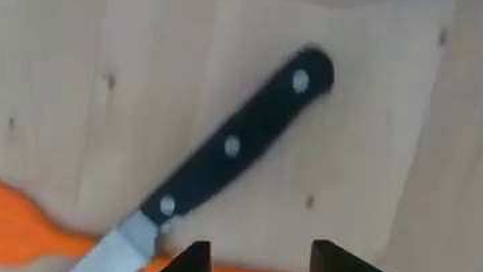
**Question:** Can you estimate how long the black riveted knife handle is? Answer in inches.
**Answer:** 3.7

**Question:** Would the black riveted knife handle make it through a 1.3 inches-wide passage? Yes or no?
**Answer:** yes

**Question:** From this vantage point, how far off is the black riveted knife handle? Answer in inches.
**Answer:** 6.5

